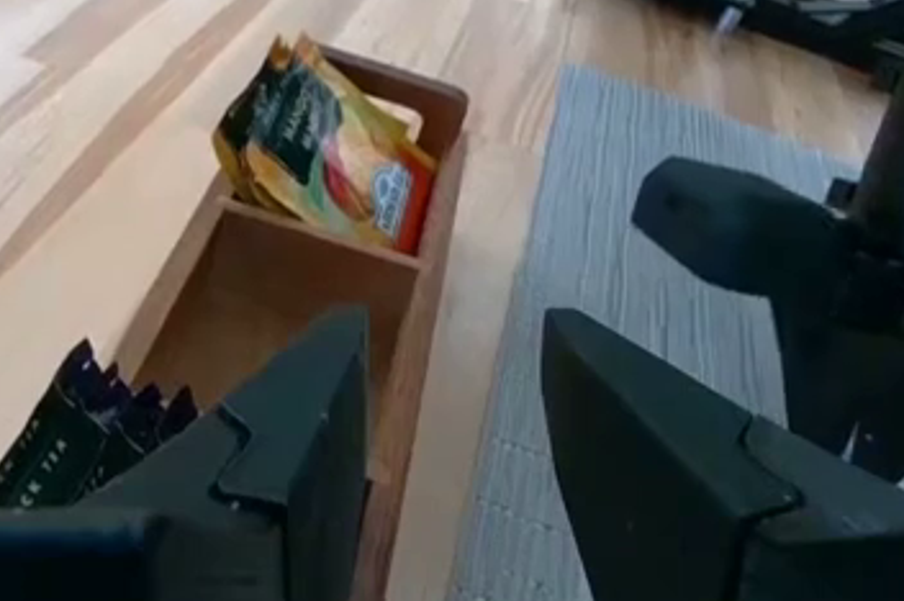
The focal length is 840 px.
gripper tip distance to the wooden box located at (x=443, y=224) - 17 centimetres.
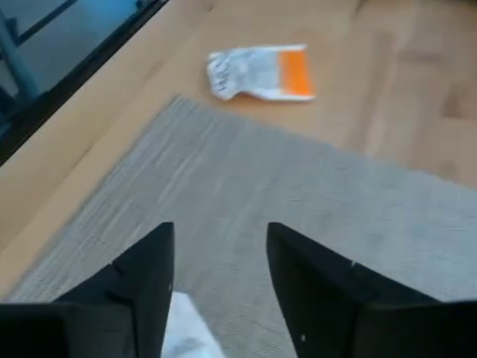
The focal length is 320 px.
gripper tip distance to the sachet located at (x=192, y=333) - 7 centimetres.
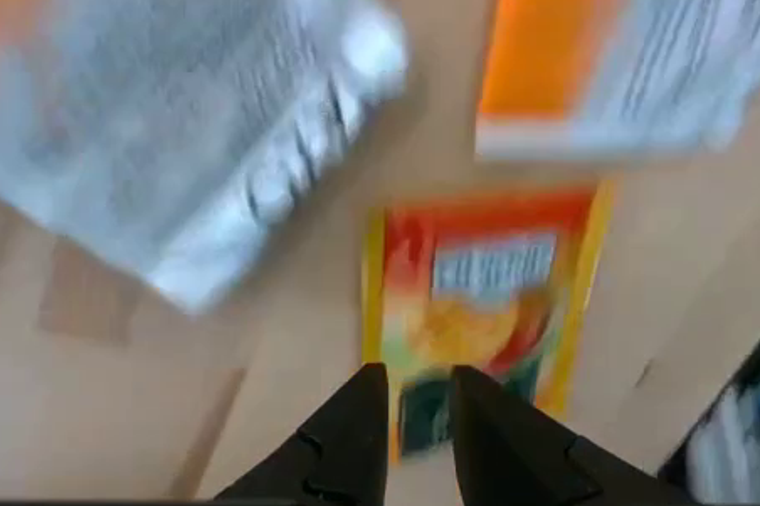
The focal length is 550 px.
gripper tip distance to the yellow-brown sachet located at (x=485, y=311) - 5 centimetres.
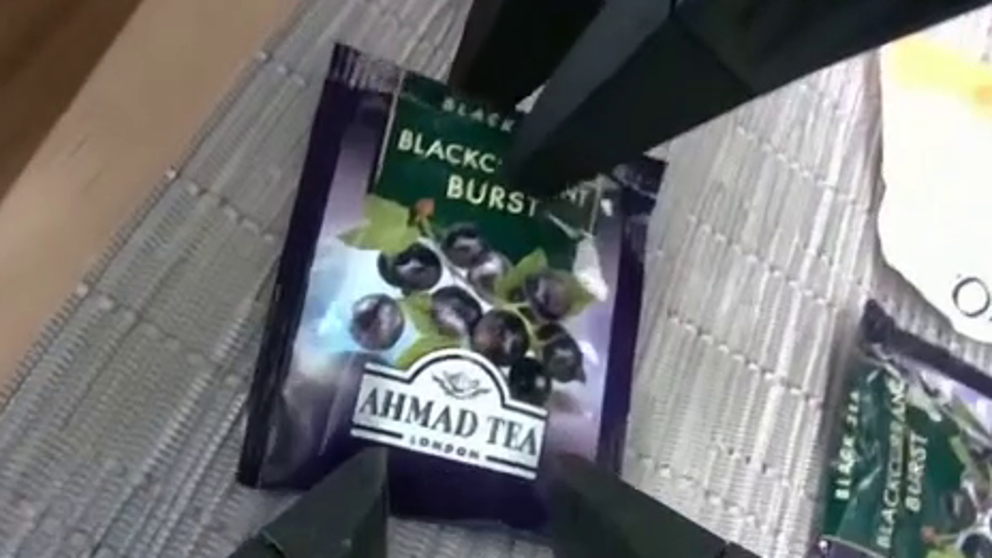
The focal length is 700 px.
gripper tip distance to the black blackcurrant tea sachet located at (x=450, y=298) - 3 centimetres.
